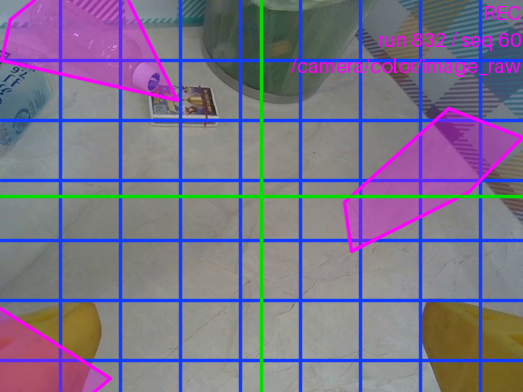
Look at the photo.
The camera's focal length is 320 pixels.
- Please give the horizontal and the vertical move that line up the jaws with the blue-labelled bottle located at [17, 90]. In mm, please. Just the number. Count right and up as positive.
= -238, 30
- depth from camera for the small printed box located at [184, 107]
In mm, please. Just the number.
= 416
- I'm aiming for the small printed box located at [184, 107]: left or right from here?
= left
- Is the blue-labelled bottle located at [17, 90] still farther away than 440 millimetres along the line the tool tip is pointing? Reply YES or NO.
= NO
